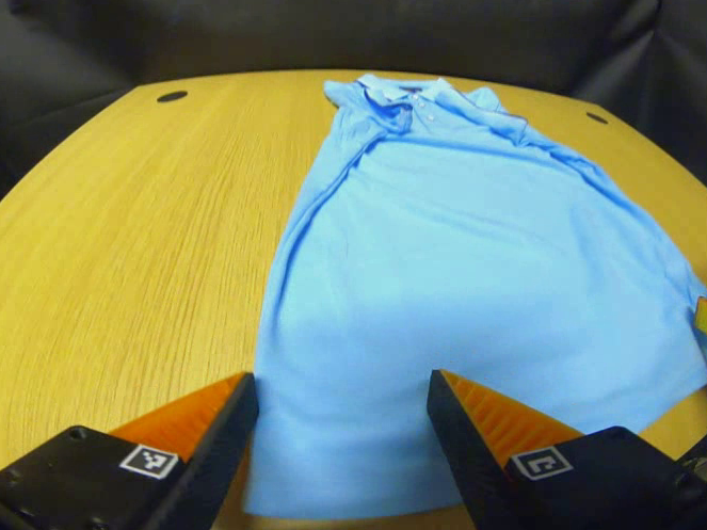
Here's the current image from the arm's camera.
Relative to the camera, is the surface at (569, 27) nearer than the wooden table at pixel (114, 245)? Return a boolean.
False

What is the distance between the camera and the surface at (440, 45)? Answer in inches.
20.2 in

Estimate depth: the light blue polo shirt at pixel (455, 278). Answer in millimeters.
201 mm

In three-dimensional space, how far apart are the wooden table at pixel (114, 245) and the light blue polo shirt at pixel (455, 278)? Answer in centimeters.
24.0 cm

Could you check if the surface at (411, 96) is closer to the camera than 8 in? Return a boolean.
False

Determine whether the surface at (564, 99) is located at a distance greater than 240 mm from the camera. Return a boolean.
True

